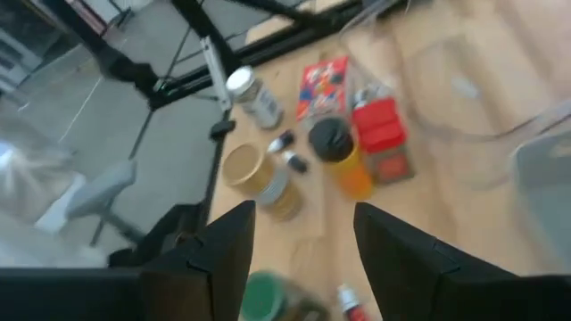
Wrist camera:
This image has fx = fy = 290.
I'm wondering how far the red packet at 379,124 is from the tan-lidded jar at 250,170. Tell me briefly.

My estimate is 15.3 centimeters.

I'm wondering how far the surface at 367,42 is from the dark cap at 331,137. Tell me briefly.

My estimate is 31.6 centimeters.

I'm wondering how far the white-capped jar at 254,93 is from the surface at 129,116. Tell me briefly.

My estimate is 272.1 centimeters.

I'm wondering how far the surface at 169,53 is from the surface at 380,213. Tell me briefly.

My estimate is 368.0 centimeters.

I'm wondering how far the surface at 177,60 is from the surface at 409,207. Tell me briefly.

My estimate is 326.8 centimeters.

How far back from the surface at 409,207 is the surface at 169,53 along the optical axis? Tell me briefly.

About 295.6 centimeters further away.

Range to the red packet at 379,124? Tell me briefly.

I'd say 30.6 centimeters.

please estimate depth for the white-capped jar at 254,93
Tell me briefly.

Somewhere near 45.4 centimeters.

